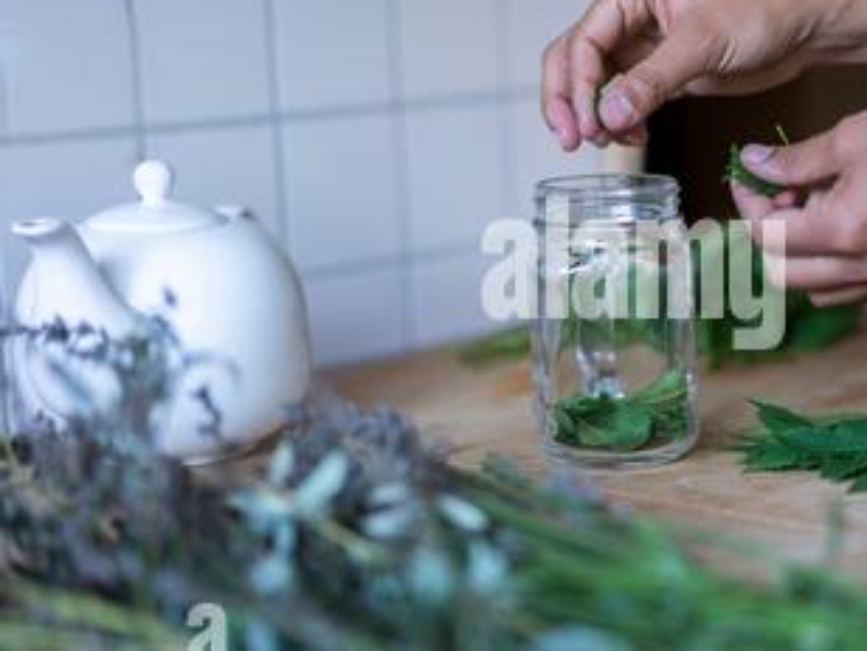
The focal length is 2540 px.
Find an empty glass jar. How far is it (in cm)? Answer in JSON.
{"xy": [615, 322], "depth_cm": 122.5}
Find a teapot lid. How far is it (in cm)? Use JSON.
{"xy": [153, 207], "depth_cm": 120.0}
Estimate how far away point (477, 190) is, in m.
1.582
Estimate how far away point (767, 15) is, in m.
1.309
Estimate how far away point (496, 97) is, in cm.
159.0
